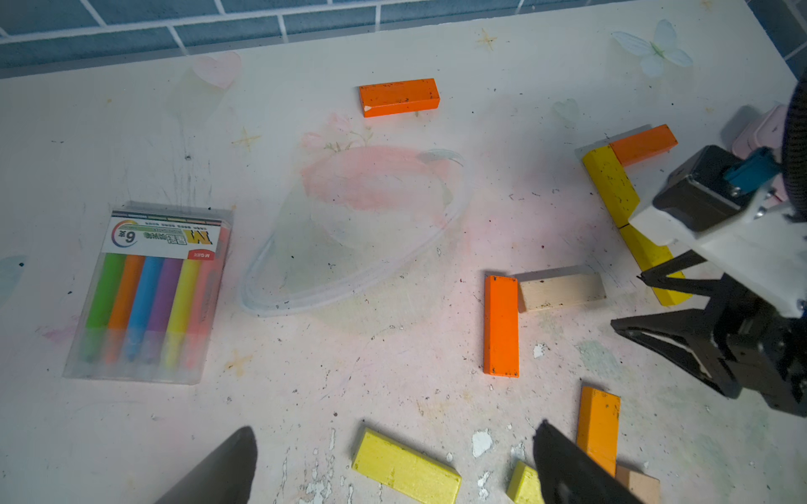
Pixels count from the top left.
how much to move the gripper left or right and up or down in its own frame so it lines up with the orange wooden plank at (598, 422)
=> Right 18.4 centimetres / down 14.6 centimetres
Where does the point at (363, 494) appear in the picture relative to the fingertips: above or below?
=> Below
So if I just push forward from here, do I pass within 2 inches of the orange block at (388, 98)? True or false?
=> False
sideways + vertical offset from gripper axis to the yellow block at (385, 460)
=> Left 0.9 centimetres / down 15.3 centimetres
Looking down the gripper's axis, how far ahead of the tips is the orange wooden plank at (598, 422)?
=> 10.7 centimetres
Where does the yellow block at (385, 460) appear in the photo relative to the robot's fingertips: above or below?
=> Below
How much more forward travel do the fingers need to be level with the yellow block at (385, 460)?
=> 7.9 centimetres
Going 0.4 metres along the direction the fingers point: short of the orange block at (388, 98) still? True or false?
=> False
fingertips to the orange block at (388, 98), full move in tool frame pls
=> Left 0.9 centimetres / up 10.2 centimetres / forward 30.4 centimetres
